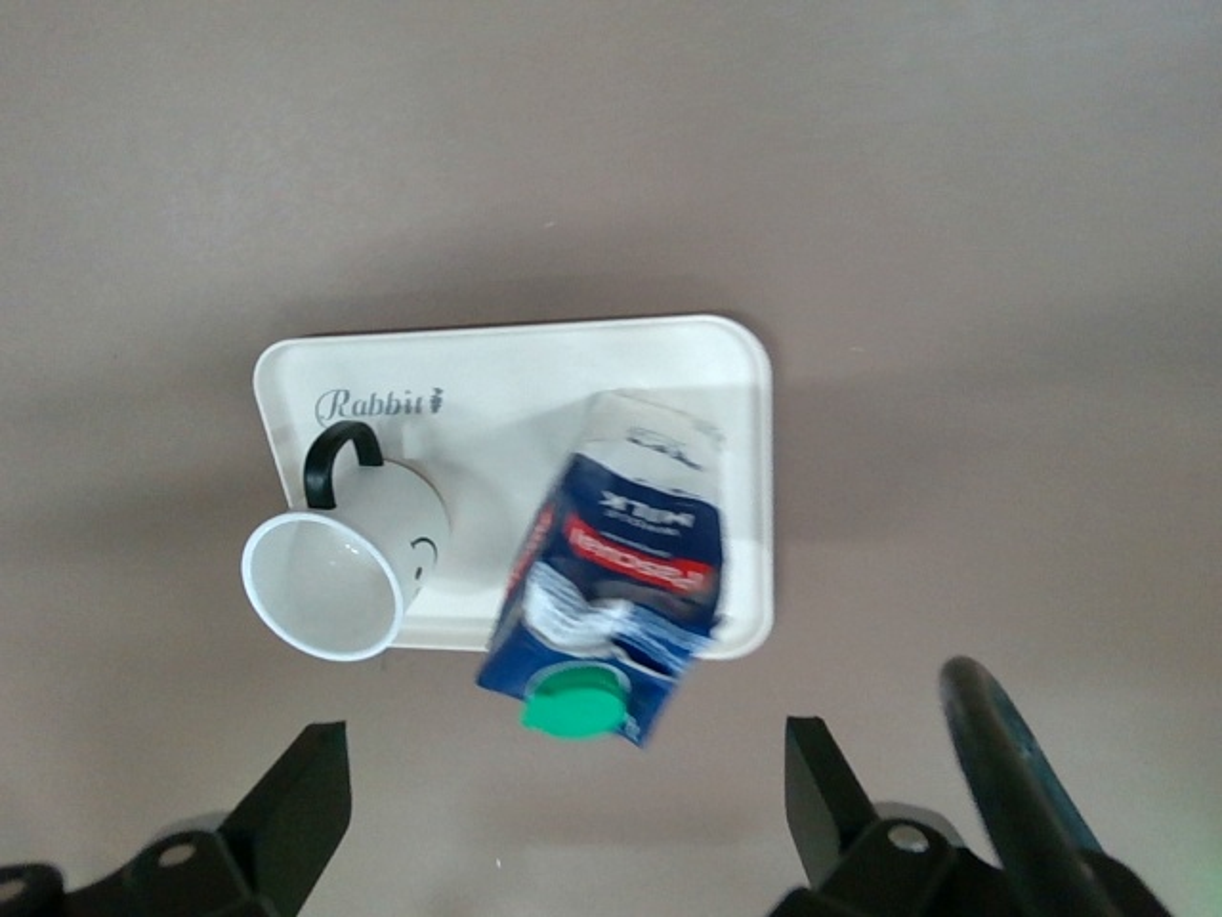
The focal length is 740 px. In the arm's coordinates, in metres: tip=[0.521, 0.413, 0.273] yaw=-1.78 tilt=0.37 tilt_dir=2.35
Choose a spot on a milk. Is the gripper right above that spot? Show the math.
Milk: pixel (611, 574)
Where the gripper would land: (690, 373)
Gap right in the picture ≈ -0.007 m
Gap up in the picture ≈ -0.015 m
Picture right, in the arm's axes = (cos(yaw), sin(yaw)) = (cos(-1.78), sin(-1.78)) = (-0.208, -0.978)
Picture up, in the arm's axes = (-sin(yaw), cos(yaw)) = (0.978, -0.208)
Move = gap right · picture right + gap up · picture up = -0.007 · (-0.208, -0.978) + (-0.015) · (0.978, -0.208) = (-0.013, 0.010) m
Goal = tip + move = (0.521, 0.413) + (-0.013, 0.010) = (0.508, 0.423) m
Distance to move = √((-0.013)² + 0.010²) = 0.016 m
Lined up (within 0.02 m)? 0.016 < 0.02, so yes
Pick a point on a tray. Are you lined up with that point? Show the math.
Tray: pixel (499, 375)
Where the gripper would land: (690, 373)
Gap right in the picture ≈ -0.109 m
Gap up in the picture ≈ -0.007 m
Picture right, in the arm's axes = (cos(yaw), sin(yaw)) = (cos(-1.78), sin(-1.78)) = (-0.208, -0.978)
Picture up, in the arm's axes = (-sin(yaw), cos(yaw)) = (0.978, -0.208)
Move = gap right · picture right + gap up · picture up = -0.109 · (-0.208, -0.978) + (-0.007) · (0.978, -0.208) = (0.016, 0.108) m
Goal = tip + move = (0.521, 0.413) + (0.016, 0.108) = (0.537, 0.521) m
Distance to move = √(0.016² + 0.108²) = 0.109 m
Lined up (within 0.02 m)? 0.109 ≥ 0.02, so no
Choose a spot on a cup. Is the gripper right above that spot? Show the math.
Cup: pixel (342, 574)
Where the gripper would land: (690, 373)
Gap right in the picture ≈ -0.201 m
Gap up in the picture ≈ -0.121 m
Picture right, in the arm's axes = (cos(yaw), sin(yaw)) = (cos(-1.78), sin(-1.78)) = (-0.208, -0.978)
Picture up, in the arm's axes = (-sin(yaw), cos(yaw)) = (0.978, -0.208)
Move = gap right · picture right + gap up · picture up = -0.201 · (-0.208, -0.978) + (-0.121) · (0.978, -0.208) = (-0.077, 0.222) m
Goal = tip + move = (0.521, 0.413) + (-0.077, 0.222) = (0.444, 0.635) m
Distance to move = √((-0.077)² + 0.222²) = 0.235 m
Lined up (within 0.02 m)? 0.235 ≥ 0.02, so no
